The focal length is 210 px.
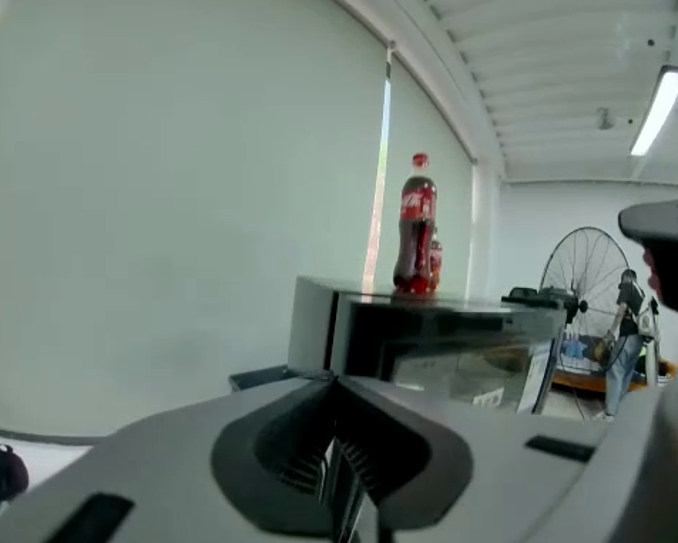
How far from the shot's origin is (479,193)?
212.1 centimetres

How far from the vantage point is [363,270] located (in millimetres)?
992

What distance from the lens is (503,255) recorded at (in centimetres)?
267.0

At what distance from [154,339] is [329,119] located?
0.985m

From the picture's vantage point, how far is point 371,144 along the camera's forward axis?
94.8 cm

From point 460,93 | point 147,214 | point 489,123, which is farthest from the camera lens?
point 489,123

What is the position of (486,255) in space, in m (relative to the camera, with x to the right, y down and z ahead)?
(1.590, -0.173, 2.053)

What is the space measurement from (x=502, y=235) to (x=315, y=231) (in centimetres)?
315.3

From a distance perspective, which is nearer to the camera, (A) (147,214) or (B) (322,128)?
(A) (147,214)

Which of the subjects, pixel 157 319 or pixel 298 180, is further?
pixel 298 180

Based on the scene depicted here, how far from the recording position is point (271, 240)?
2.211 feet

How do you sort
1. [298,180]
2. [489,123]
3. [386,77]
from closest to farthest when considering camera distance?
[298,180]
[386,77]
[489,123]

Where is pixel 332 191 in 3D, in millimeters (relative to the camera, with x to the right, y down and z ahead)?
(-25, -318, 820)

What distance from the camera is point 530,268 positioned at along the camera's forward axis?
244.4cm

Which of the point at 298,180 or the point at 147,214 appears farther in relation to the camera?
the point at 298,180

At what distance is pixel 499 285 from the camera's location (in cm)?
267.0

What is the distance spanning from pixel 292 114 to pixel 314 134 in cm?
10.9

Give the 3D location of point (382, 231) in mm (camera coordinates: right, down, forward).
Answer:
(216, -199, 1044)

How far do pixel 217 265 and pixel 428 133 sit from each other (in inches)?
63.26

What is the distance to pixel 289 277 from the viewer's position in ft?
2.423

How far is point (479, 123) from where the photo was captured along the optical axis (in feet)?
5.484

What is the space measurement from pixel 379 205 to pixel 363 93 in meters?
0.584

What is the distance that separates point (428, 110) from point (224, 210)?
165.7cm
